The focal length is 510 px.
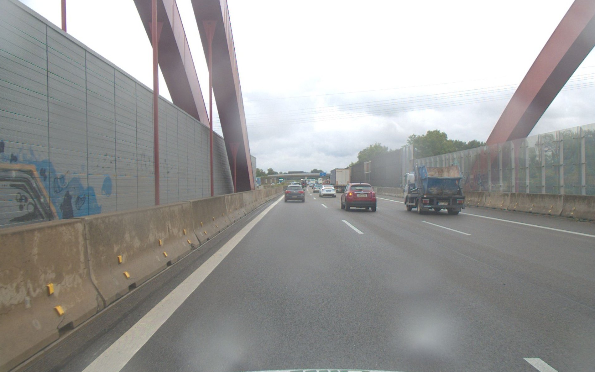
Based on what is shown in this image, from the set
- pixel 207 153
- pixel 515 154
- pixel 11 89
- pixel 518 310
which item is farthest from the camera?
pixel 515 154

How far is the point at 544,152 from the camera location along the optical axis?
28.4m

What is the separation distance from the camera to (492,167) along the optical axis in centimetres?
3773

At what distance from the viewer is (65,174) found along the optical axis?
11.2m

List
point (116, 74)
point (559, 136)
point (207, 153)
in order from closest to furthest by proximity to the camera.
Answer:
1. point (116, 74)
2. point (559, 136)
3. point (207, 153)

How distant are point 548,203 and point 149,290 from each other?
23580 millimetres

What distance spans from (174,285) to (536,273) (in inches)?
242

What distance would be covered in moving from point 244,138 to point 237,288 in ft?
88.8

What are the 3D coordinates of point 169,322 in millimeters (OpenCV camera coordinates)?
(-1436, 1461, 5694)

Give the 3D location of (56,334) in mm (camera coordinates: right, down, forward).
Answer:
(-2172, 1277, 4592)

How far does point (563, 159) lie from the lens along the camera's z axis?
86.7 ft

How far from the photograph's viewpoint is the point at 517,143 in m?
34.4

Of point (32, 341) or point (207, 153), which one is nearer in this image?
point (32, 341)

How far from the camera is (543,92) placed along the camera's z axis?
30.1 meters

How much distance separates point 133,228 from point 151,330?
8.11ft

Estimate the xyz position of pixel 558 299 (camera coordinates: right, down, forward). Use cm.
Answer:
(358, 148, 691)

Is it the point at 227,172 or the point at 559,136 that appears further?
the point at 227,172

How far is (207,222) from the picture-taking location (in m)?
13.6

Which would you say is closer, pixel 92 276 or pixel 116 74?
pixel 92 276

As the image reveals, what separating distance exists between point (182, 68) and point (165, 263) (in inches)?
803

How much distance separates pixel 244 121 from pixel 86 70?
71.6 feet

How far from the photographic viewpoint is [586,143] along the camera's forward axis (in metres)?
24.5

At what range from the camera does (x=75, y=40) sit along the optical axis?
38.6 feet
